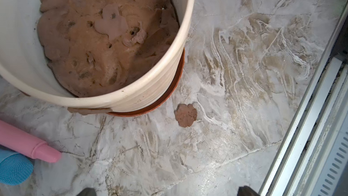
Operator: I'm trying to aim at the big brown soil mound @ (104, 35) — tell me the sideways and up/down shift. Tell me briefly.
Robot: Roughly 7.8 cm left and 8.1 cm up.
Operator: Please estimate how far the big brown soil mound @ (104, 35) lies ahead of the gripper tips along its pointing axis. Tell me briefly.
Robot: Close to 14.4 cm.
